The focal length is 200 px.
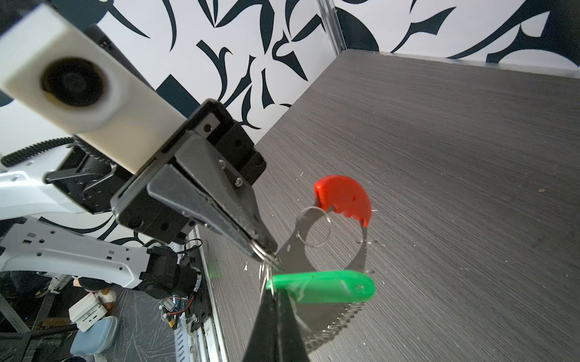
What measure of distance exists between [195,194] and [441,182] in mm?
379

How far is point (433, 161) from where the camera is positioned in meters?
0.35

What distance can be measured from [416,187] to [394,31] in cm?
41.5

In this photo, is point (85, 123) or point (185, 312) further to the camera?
point (185, 312)

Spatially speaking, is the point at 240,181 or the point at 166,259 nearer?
the point at 240,181

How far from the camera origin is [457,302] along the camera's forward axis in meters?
0.26

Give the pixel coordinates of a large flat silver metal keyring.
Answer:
(328, 233)

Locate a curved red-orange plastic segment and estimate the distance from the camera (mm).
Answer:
(342, 198), 135 mm

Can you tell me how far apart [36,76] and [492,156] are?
47.7 centimetres

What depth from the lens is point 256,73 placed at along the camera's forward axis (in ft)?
2.11

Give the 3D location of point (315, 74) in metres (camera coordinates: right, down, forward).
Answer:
(0.141, -0.374, 0.737)

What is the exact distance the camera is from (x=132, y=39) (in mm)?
478

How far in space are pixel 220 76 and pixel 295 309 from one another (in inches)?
25.18

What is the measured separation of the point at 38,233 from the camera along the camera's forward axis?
31.4 cm

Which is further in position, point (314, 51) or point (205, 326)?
point (314, 51)

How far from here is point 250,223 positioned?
0.335ft

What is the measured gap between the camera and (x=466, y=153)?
329mm

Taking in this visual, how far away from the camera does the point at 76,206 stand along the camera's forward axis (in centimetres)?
21.9

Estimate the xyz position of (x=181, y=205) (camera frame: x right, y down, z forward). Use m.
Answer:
(-0.053, 0.011, 0.113)
